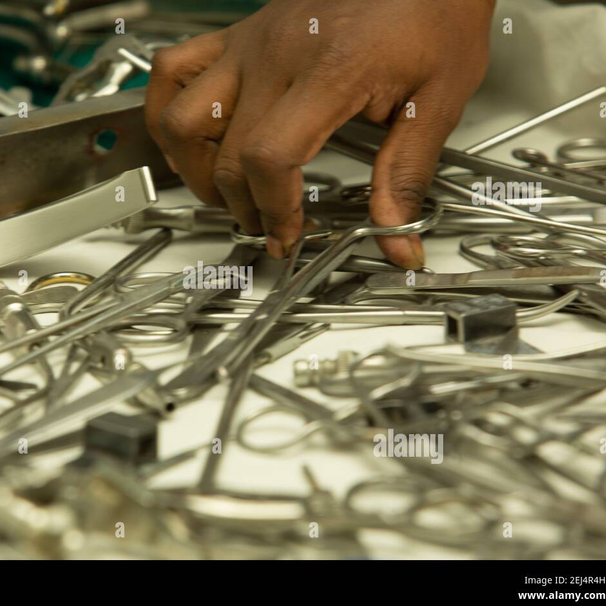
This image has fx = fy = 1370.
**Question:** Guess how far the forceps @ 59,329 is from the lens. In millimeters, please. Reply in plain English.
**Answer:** The range from the camera to the forceps @ 59,329 is 504 millimeters.

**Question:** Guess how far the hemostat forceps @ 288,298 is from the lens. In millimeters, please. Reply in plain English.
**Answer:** The range from the camera to the hemostat forceps @ 288,298 is 521 millimeters.

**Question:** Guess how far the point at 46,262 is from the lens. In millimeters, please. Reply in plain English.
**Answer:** The range from the camera to the point at 46,262 is 601 millimeters.

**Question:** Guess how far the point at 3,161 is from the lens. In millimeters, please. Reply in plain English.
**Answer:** The range from the camera to the point at 3,161 is 610 millimeters.

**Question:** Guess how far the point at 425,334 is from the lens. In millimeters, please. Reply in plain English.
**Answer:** The range from the camera to the point at 425,334 is 524 millimeters.

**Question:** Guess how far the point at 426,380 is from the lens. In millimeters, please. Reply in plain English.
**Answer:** The range from the camera to the point at 426,380 is 481 millimeters.

